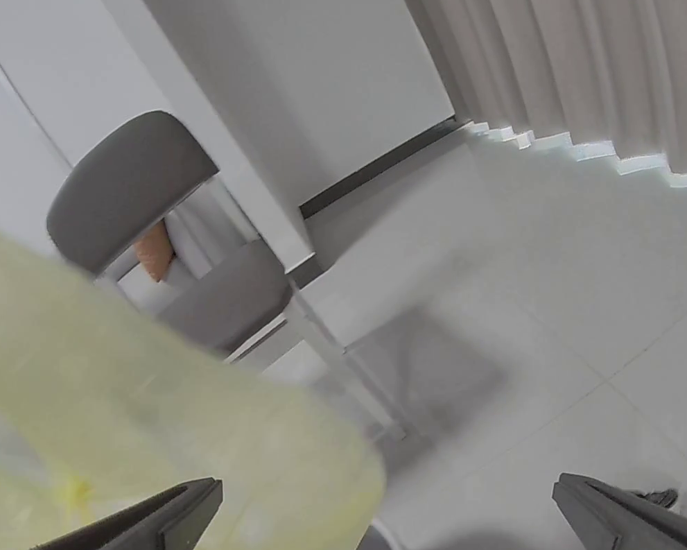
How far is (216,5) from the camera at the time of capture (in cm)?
158.2

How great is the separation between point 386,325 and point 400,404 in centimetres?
29.0

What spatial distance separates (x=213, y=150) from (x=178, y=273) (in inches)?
18.62

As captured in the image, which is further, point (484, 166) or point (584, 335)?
point (484, 166)

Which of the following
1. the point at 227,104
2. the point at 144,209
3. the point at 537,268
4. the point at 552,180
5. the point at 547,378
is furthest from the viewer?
the point at 227,104

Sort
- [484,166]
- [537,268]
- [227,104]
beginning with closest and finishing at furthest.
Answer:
1. [537,268]
2. [484,166]
3. [227,104]

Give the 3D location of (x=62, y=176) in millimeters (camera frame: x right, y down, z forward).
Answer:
(-1362, -490, 1490)

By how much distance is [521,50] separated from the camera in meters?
1.188

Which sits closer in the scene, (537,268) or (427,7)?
(537,268)

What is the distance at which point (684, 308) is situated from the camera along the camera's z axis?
550 millimetres

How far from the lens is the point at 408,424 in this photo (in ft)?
2.430

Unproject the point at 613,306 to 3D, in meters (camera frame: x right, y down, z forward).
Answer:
(0.597, 0.062, 0.665)

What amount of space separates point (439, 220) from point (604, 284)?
0.715m

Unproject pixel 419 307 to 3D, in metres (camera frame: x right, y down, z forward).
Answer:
(0.218, 0.093, 1.024)

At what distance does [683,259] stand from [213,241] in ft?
4.807

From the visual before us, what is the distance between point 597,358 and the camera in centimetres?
60.0

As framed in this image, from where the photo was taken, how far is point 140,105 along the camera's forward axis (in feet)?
3.905

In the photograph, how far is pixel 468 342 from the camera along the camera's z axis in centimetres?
82.6

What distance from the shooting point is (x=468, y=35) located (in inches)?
56.88

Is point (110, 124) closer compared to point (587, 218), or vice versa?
point (587, 218)

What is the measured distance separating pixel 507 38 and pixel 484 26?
0.171 metres

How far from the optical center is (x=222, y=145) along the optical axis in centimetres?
123.1

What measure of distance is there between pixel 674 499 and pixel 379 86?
2.114m
